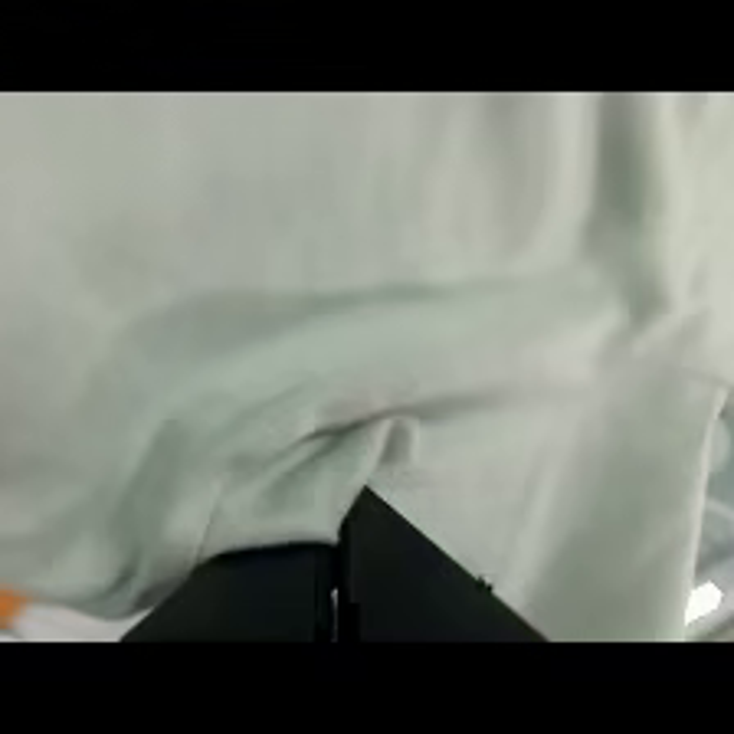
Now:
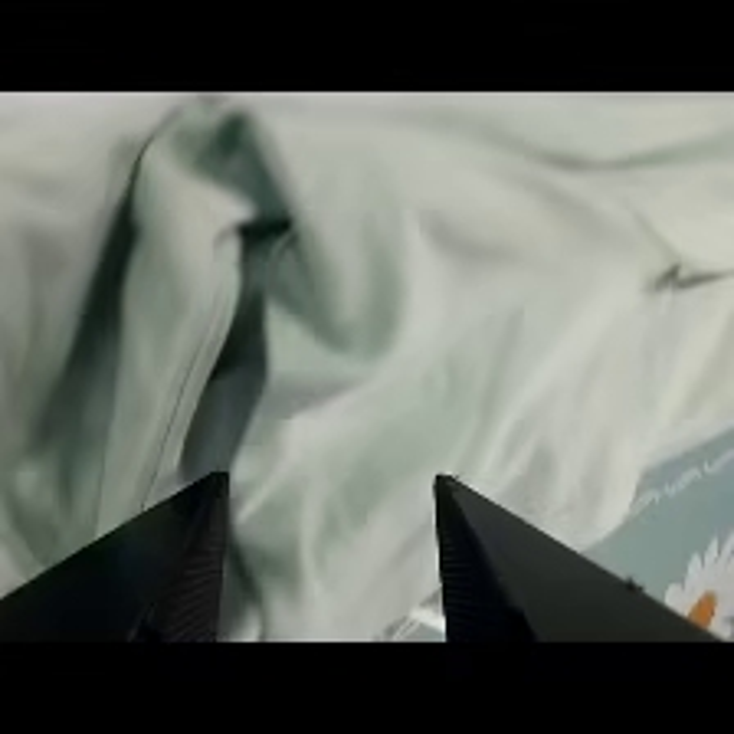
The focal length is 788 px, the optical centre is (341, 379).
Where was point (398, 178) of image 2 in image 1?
out of view
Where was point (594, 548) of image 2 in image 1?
out of view
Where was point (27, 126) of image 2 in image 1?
out of view
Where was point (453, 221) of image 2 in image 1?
out of view
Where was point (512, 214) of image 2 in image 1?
out of view
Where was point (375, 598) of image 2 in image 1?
out of view
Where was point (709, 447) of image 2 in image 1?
out of view
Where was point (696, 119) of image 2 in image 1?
out of view
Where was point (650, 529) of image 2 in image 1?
out of view
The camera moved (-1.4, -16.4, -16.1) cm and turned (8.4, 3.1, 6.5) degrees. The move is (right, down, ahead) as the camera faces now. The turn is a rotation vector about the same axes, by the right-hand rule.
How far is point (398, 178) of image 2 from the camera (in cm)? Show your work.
Match in image 1: out of view, so can't triangulate
Depth: about 22.6 cm
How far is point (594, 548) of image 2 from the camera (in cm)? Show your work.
Match in image 1: out of view, so can't triangulate
Depth: about 36.2 cm
